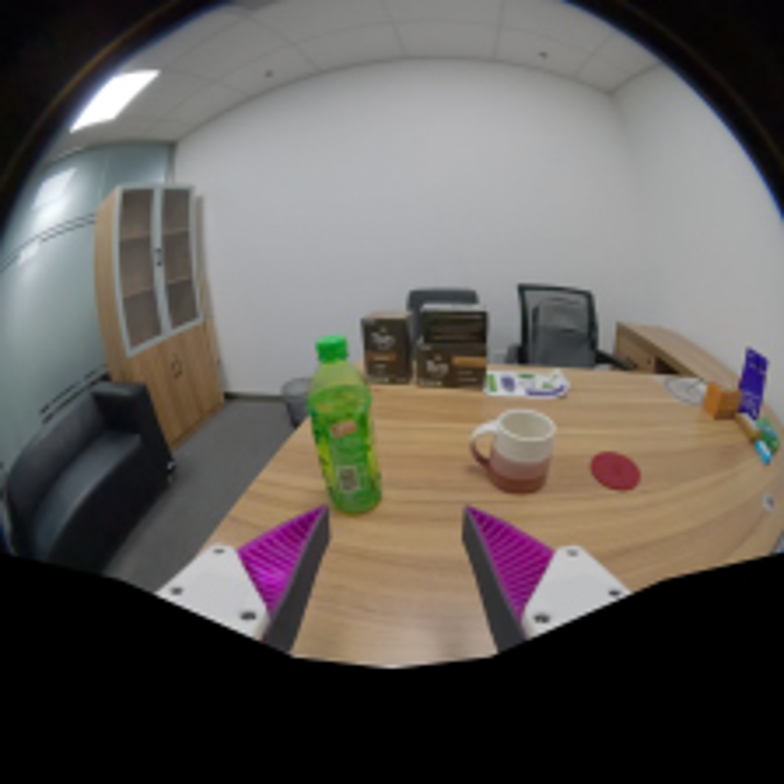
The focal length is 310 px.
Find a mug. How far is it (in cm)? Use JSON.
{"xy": [519, 453], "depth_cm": 31.5}
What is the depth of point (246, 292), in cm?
199.5
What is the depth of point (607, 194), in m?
1.202
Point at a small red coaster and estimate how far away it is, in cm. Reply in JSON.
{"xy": [617, 470], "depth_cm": 33.6}
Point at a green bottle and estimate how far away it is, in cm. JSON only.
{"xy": [337, 400], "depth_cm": 27.0}
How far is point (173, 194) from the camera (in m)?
1.399
